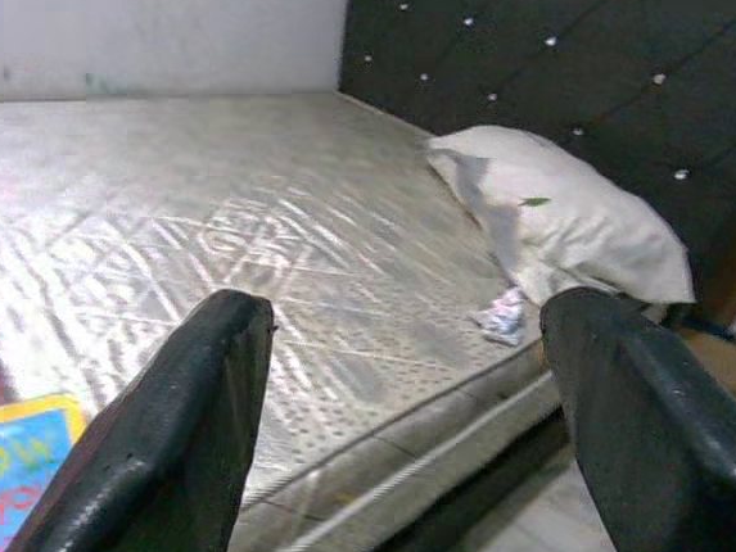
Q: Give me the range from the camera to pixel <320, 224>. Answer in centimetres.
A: about 101.8 cm
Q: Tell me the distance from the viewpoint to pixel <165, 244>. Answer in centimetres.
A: about 87.0 cm
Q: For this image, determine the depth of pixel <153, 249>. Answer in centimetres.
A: about 85.0 cm
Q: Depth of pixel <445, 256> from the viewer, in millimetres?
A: about 985 mm
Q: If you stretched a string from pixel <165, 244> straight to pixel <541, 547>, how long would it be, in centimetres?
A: about 84.4 cm
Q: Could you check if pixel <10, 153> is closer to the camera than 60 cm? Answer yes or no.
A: no
